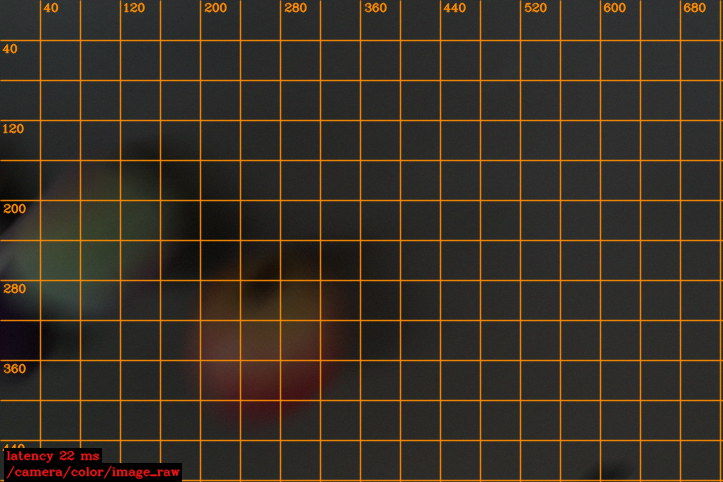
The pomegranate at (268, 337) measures 68 mm across.
